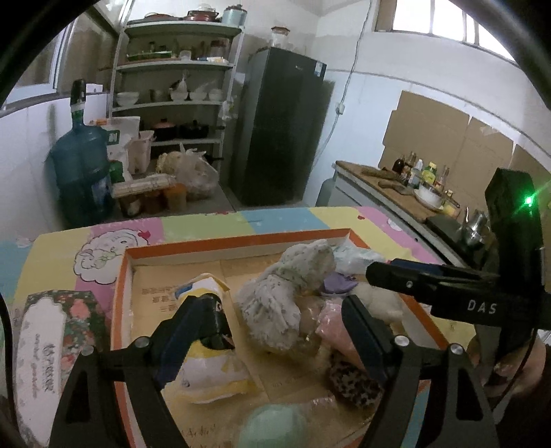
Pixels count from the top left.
(1) How far is the spot at [210, 365] from where the picture was taken in centimeters? Spell it out.
Solution: Eleven centimetres.
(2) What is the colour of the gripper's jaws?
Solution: The gripper's jaws are black.
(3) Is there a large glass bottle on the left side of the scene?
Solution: Yes, there is.
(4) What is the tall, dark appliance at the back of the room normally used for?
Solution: It is normally used for keeping food and drinks cold.
(5) Please tell me the depth of the fridge at [279, 131] as seen from the camera. In centimeters, please. Spell it out.
Solution: One hundred sixty-three centimetres.
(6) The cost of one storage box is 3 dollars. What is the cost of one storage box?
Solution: The cost of one storage box is 3 dollars.
(7) Give me the depth of the spot at pixel [397, 198]. In centimeters, please. Spell it out.
Solution: Eighty-two centimetres.
